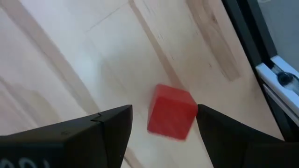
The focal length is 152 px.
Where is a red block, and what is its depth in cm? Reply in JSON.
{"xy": [171, 112], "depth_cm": 9.8}
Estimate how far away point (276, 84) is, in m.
0.101
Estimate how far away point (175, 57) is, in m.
0.110
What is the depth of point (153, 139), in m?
0.131
